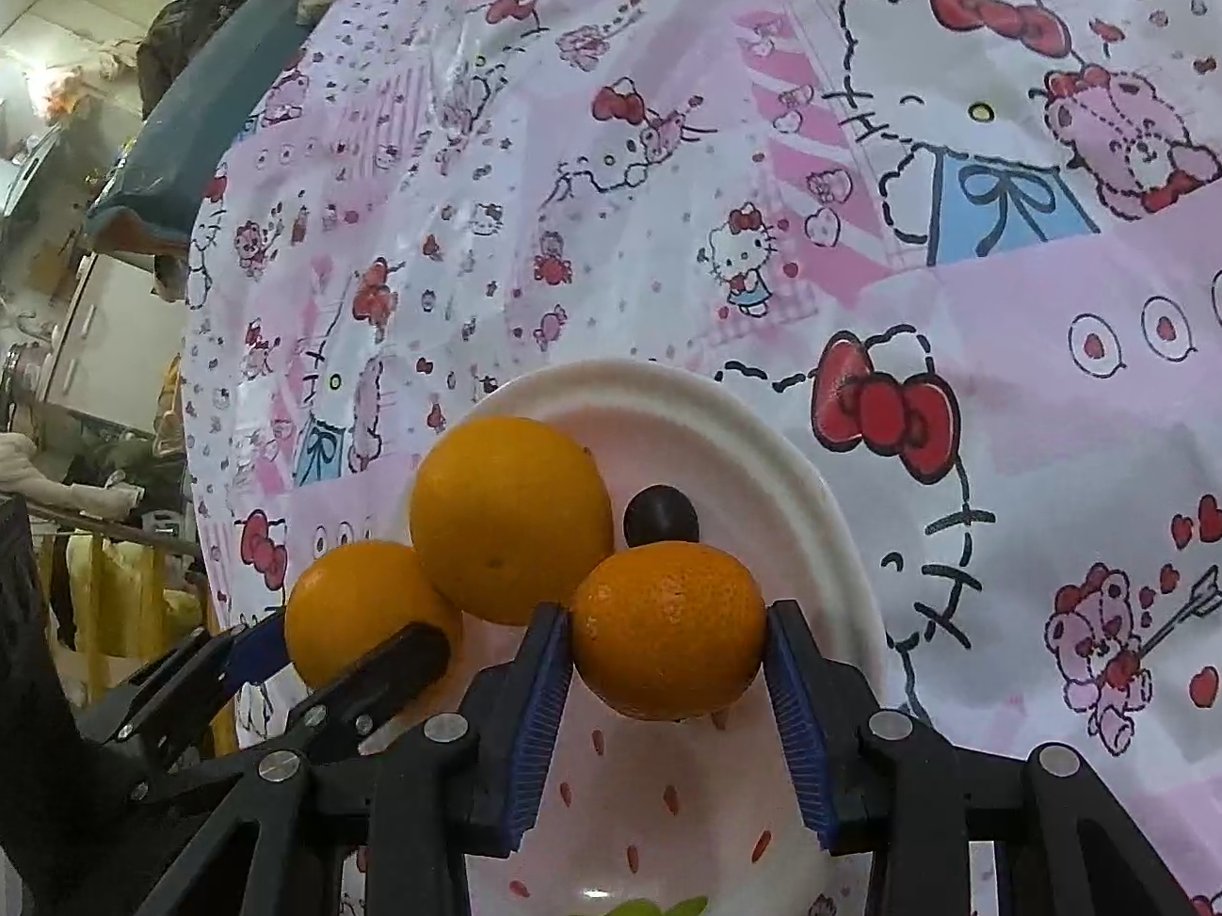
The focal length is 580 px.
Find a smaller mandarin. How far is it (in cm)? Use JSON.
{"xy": [667, 641], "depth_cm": 10.6}
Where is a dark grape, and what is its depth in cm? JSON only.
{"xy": [660, 516], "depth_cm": 16.5}
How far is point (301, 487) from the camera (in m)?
0.27
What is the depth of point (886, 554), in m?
0.13
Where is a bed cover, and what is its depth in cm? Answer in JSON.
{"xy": [1068, 222], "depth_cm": 11.7}
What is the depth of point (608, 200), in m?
0.21
